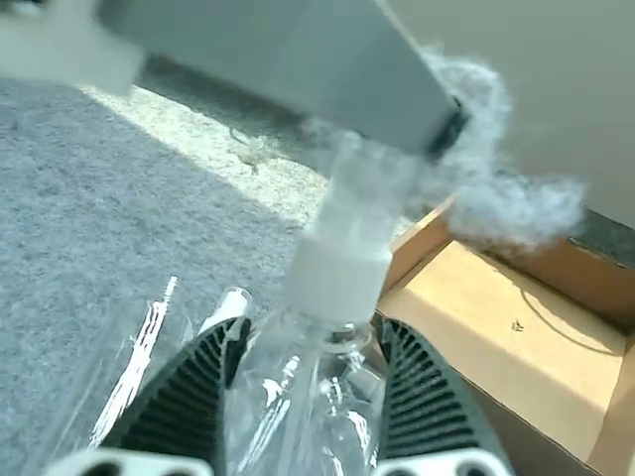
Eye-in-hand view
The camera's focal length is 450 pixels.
camera-to-point at (278, 360) distance: 0.110 m
camera-to-point at (221, 219) distance: 0.330 m
range to the point at (458, 447): 0.076 m
3D distance between the point at (298, 137) and the point at (221, 219): 0.151 m
Euclidean the point at (193, 252)–the point at (233, 93): 0.257 m
camera-to-point at (415, 214) distance: 0.375 m
camera depth of the point at (193, 252): 0.300 m
